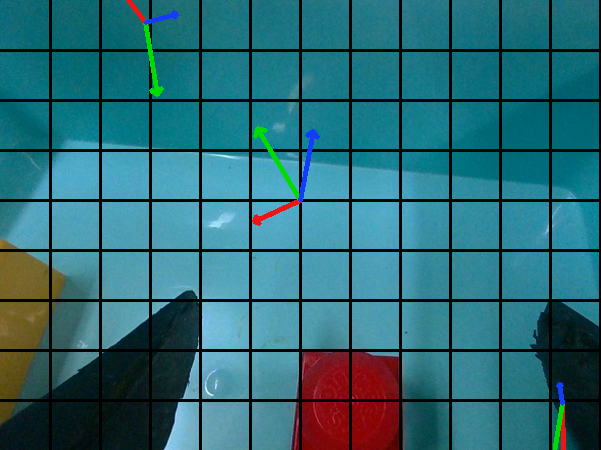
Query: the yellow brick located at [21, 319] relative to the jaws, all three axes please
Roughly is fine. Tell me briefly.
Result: 0.13 metres to the left, 0.04 metres down and 0.03 metres forward.
